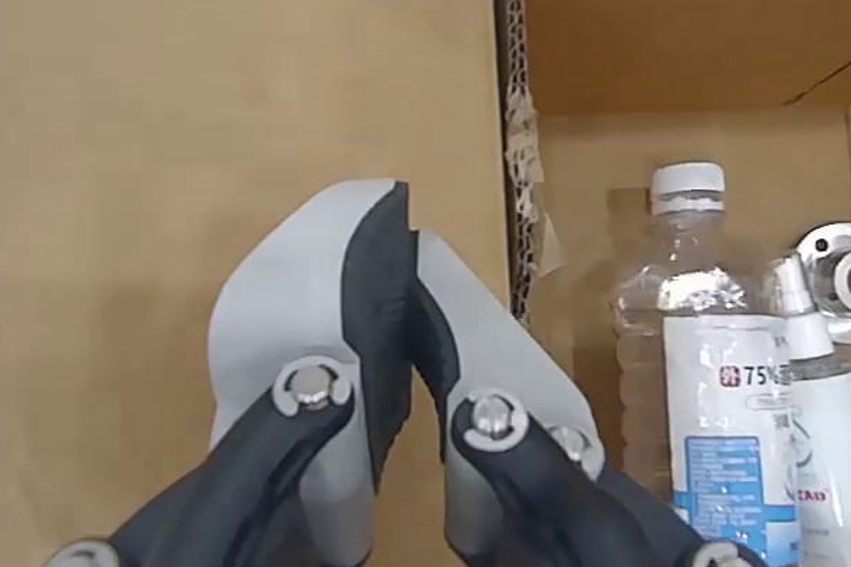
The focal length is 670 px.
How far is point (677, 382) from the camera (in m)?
0.247
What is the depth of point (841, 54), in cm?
25.3
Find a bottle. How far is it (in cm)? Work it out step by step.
Location: (697, 334)
Edge pixels: (622, 374), (784, 362)
Span in the image = √((784 − 622)² + (374 − 362)²) = 162 px
Physical span ≈ 6.0 cm
Distance = focal length × physical span ÷ span in the image = 670 × 6.0 ÷ 162 = 24.8 cm
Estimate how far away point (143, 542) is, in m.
0.079
